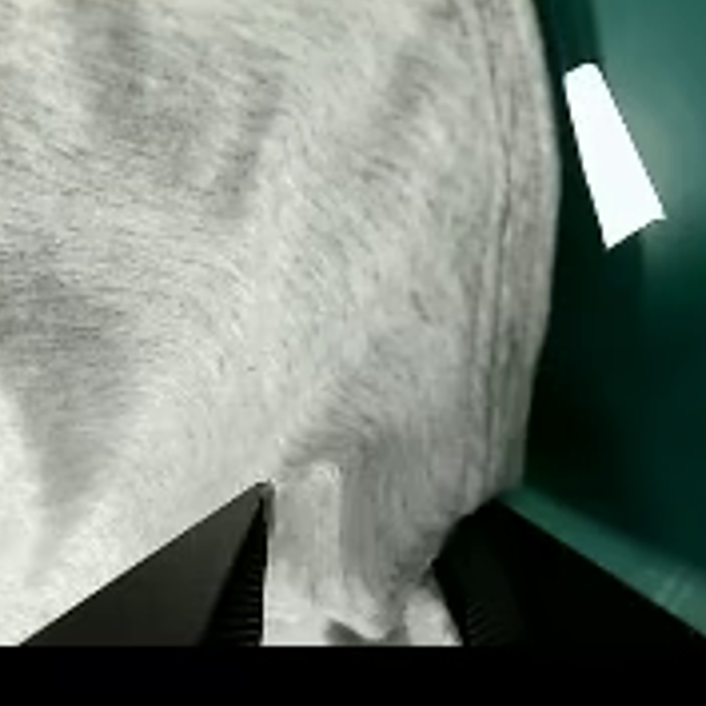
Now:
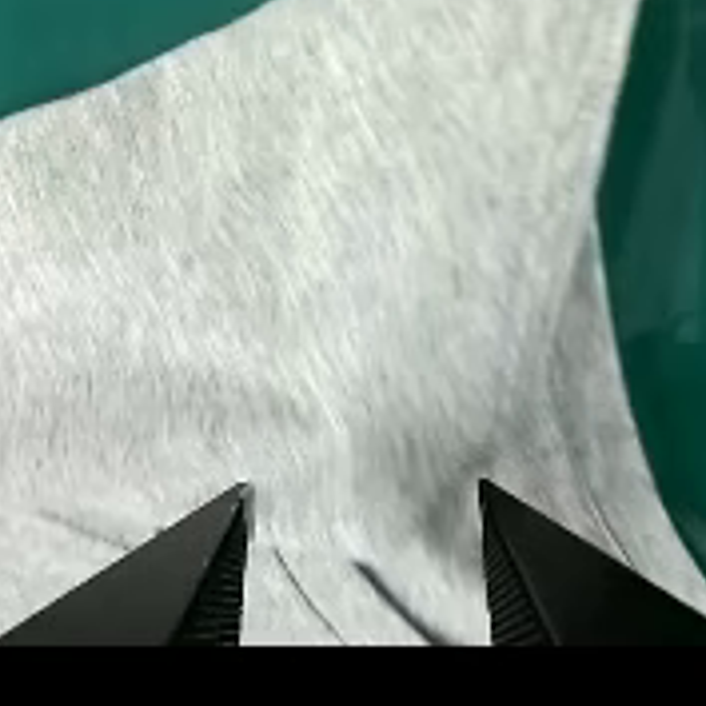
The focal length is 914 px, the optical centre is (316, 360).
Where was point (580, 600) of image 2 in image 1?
on the gripper
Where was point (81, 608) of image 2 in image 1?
on the gripper
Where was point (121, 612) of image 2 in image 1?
on the gripper
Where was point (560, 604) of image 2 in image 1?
on the gripper
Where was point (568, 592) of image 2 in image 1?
on the gripper
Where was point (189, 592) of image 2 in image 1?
on the gripper
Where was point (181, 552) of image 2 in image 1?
on the gripper
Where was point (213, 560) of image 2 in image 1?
on the gripper
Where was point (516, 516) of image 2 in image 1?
on the gripper
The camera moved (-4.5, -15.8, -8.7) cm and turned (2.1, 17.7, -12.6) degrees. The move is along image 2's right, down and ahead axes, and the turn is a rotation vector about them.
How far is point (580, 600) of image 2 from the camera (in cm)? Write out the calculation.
Same point in image 1: it moves with the camera, so can't triangulate
Depth by eye ≈ 11.6 cm
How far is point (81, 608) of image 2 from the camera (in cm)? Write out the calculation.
Same point in image 1: it moves with the camera, so can't triangulate
Depth by eye ≈ 11.5 cm
